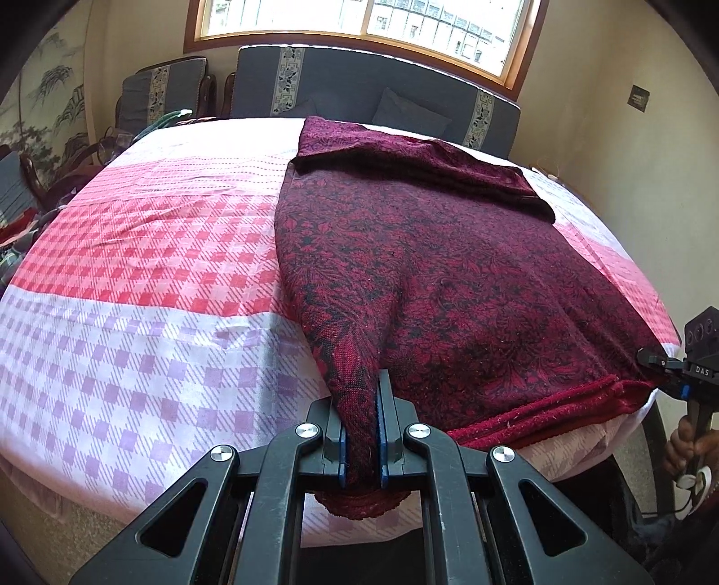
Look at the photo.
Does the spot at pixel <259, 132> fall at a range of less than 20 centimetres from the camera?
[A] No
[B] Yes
[A]
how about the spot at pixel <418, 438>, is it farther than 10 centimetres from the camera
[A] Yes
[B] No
[B]
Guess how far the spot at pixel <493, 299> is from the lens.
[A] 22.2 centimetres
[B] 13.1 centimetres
[A]
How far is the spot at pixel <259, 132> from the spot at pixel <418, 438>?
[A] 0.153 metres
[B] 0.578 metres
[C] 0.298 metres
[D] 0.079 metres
[B]
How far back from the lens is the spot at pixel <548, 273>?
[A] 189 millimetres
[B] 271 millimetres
[B]
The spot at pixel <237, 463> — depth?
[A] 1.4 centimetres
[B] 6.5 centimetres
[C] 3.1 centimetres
[B]
